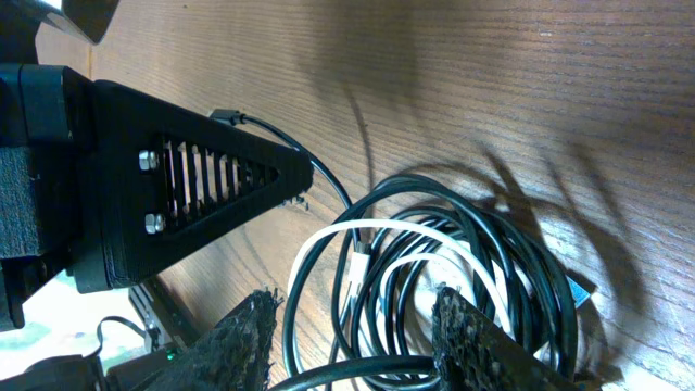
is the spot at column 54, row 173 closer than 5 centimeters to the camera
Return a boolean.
False
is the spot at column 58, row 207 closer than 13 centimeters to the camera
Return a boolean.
True
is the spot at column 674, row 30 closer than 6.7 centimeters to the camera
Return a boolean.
False
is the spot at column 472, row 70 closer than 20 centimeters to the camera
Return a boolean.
True
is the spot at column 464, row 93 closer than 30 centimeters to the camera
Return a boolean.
True
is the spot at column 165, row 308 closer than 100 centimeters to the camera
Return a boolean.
True
